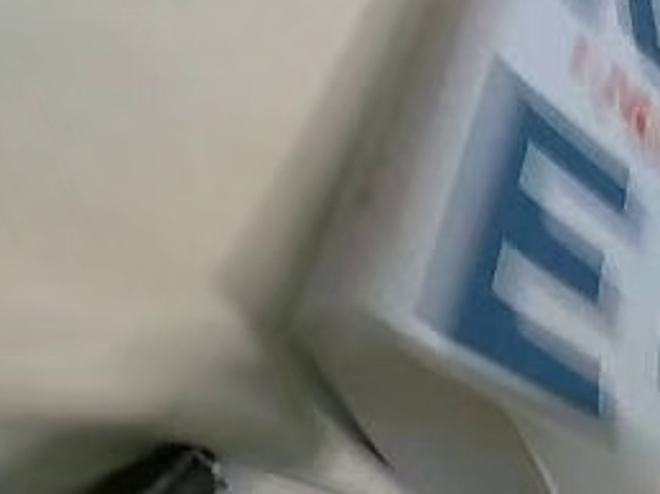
What depth would a depth sensor at the camera report for the spot at (505, 6)? Reply in plain English. Answer: The camera is 116 millimetres from the spot at (505, 6).
Distance of the spot at (437, 243) from the lens? Reply in plain English. Answer: Depth: 101 millimetres.
I'd like the distance from the camera to the spot at (243, 362). Reply in plain English. Answer: The spot at (243, 362) sits about 100 millimetres away.
For the spot at (564, 77) and the spot at (103, 373), which is farther from the camera? Reply in plain English. Answer: That's the spot at (564, 77).
Distance of the spot at (437, 345) from the lens? Reply in plain English. Answer: Looks like 99 millimetres.
